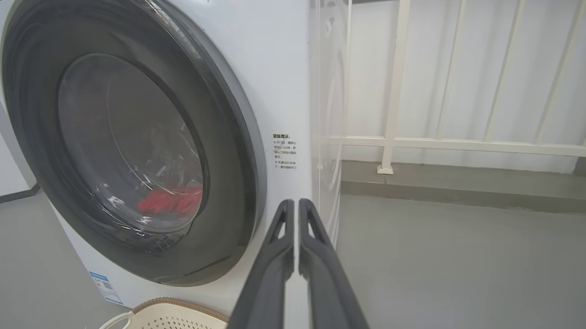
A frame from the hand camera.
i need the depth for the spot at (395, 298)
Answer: 61.0 cm
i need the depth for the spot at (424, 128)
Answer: 105.8 cm
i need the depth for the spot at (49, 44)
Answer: 31.5 cm
